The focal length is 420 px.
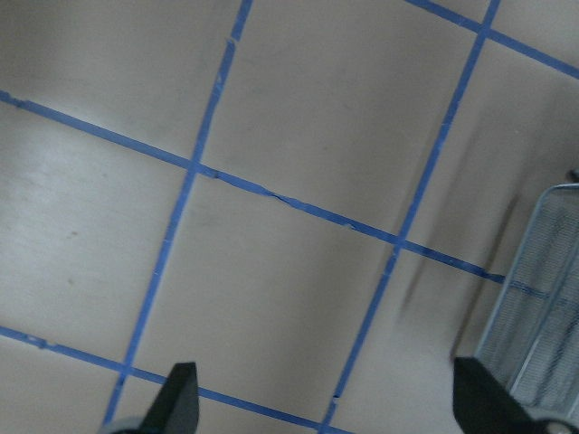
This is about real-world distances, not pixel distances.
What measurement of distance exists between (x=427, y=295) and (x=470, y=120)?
198mm

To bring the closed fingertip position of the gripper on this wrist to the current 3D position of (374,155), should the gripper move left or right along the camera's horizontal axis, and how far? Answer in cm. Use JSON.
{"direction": "right", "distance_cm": 7.6}

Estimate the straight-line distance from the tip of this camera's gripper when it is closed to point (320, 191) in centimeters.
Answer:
30.4

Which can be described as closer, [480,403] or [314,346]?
[480,403]

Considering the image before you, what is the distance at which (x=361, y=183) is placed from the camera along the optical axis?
453 millimetres

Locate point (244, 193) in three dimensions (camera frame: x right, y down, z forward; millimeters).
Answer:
(-49, -25, 446)

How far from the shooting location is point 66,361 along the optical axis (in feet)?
1.517

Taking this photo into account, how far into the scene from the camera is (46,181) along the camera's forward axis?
430 mm

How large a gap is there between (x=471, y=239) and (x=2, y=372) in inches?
21.29

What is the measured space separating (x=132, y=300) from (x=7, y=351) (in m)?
0.148

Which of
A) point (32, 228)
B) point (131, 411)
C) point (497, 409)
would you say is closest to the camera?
point (497, 409)

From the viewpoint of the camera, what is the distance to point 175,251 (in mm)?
451

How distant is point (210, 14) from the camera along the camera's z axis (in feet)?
1.361

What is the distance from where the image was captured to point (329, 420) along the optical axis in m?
0.497

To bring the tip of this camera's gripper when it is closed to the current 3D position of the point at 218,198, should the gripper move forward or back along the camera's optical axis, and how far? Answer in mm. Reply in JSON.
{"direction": "forward", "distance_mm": 285}

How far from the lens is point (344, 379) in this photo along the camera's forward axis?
489 millimetres

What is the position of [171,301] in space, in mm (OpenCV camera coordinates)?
(-131, 92, 460)

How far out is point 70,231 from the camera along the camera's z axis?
440 millimetres

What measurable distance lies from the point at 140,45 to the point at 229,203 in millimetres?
179

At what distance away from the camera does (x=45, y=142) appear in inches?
16.70

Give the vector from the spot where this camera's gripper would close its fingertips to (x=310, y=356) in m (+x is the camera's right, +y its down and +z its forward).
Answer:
(0.010, 0.102, 0.321)

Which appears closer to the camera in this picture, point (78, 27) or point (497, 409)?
point (497, 409)

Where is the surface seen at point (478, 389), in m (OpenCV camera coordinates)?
(0.056, 0.051, 0.125)

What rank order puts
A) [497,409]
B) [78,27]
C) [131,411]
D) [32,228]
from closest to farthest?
[497,409]
[78,27]
[32,228]
[131,411]

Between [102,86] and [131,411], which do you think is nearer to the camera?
[102,86]

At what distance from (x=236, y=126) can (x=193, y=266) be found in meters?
0.157

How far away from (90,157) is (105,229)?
75 millimetres
